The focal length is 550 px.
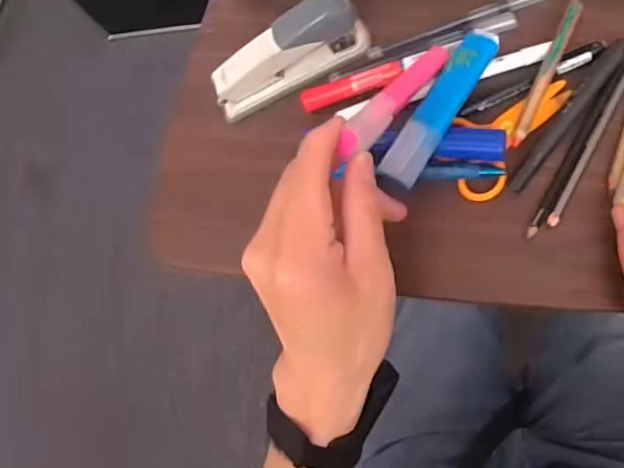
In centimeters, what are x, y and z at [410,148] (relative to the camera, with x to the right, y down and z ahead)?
(6.0, -5.2, 32.8)

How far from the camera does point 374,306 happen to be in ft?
0.90

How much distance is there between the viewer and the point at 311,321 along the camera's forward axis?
0.27 meters

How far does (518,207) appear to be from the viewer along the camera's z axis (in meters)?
0.34

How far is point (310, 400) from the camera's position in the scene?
295mm

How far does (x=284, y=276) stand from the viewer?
0.859 ft

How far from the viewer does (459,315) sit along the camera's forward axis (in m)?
0.56

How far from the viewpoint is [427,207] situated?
35.8 cm

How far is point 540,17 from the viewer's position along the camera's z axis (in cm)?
35.0

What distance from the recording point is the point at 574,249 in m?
0.32
